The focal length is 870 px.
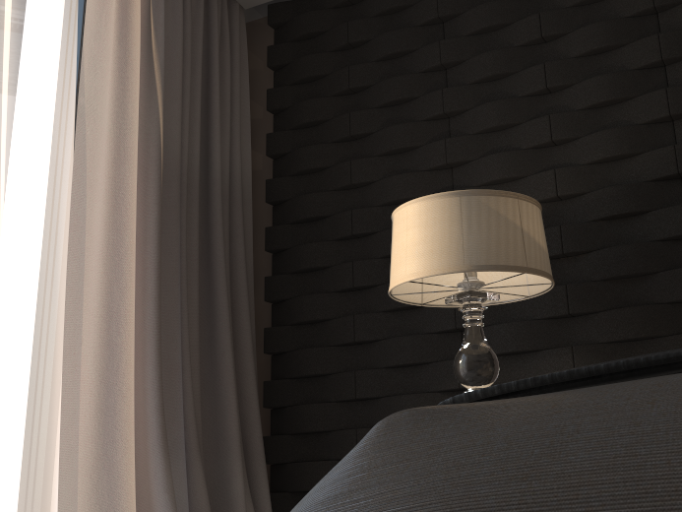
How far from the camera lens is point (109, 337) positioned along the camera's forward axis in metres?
2.66

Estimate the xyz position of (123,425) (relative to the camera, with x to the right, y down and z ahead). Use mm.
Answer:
(-619, 484, 2603)

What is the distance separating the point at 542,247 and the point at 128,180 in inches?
52.2

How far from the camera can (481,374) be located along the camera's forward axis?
230cm

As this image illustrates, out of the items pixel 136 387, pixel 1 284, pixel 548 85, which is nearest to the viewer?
pixel 1 284

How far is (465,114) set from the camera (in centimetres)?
311

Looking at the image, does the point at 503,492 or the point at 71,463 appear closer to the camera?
the point at 503,492

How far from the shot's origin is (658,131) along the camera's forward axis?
2721 millimetres

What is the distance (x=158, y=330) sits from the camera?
2.74 meters

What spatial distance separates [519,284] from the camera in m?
2.57

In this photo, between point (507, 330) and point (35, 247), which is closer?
point (35, 247)

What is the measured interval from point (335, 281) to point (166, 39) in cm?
106

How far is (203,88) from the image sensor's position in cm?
344

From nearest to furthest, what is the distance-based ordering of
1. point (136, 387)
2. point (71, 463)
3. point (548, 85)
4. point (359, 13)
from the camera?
point (71, 463) < point (136, 387) < point (548, 85) < point (359, 13)

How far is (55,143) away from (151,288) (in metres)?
0.52

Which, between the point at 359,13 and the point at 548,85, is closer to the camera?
the point at 548,85

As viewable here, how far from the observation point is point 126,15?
294 cm

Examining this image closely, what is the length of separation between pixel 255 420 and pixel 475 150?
125cm

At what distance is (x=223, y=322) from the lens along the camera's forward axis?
311 cm

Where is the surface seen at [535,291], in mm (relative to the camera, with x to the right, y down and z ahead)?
(571, 106, 2508)

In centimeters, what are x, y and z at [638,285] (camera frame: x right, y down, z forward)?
(94, 9, 266)

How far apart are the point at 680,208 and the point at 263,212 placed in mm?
1694

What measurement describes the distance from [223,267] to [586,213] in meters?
1.29
